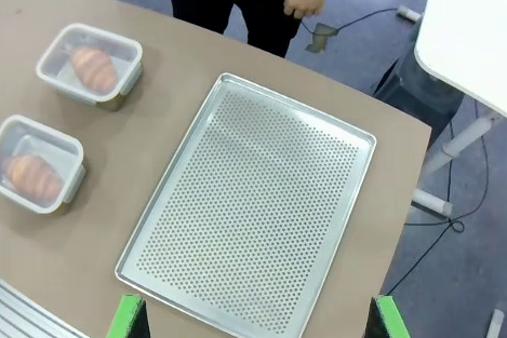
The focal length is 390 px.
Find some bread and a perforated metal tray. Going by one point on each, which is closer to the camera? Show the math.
Bread: at (94, 68), depth ~ 69.1 cm
Perforated metal tray: at (236, 238), depth ~ 62.0 cm
Depths: 62.0 < 69.1
Closer: perforated metal tray
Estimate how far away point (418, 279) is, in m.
1.520
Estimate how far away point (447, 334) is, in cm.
146.0
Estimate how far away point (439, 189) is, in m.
1.630
